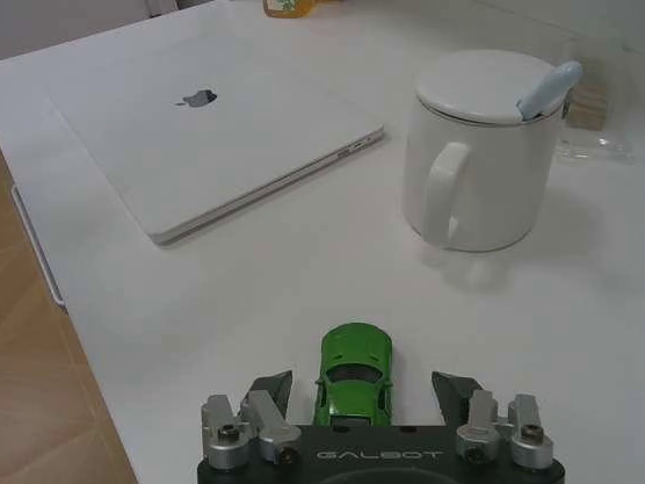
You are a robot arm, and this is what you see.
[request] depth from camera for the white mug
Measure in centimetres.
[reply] Roughly 24.4 cm from the viewpoint.
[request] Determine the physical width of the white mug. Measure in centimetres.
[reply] Close to 8.6 cm.
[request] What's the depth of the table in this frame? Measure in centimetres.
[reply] Approximately 24.8 cm.
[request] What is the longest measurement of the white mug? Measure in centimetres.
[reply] That's around 12.3 cm.
